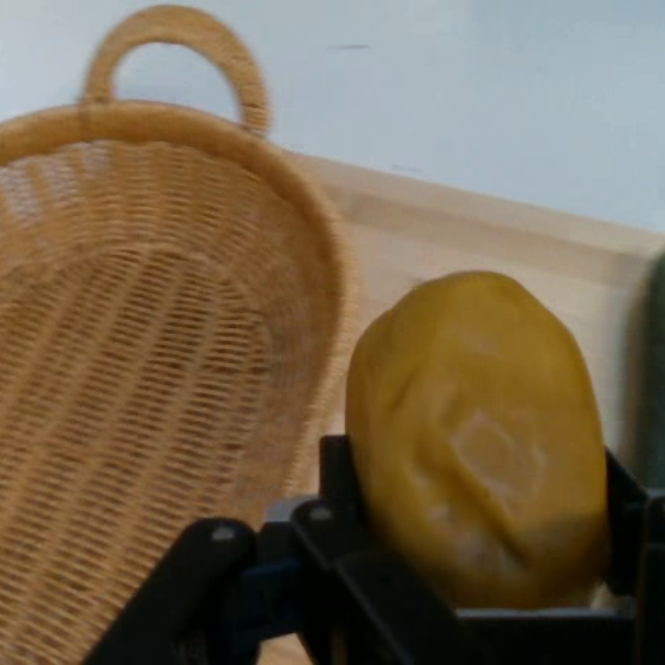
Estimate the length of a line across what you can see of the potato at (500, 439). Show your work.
Physical size ≈ 4.6 cm
Edges: (353, 454), (601, 430)
Size in pixels = √((601 - 353)² + (454 - 430)²) = 249 px
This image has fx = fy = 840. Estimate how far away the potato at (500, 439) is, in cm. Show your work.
Distance = focal length × physical size / size in pixels = 840 × 4.6 / 249 = 15.5 cm
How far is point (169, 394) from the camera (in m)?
0.44
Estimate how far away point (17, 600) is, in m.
0.39
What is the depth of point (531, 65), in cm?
58.0
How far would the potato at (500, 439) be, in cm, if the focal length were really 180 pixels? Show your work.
Distance = focal length × physical size / size in pixels = 180 × 4.6 / 249 = 3.3 cm
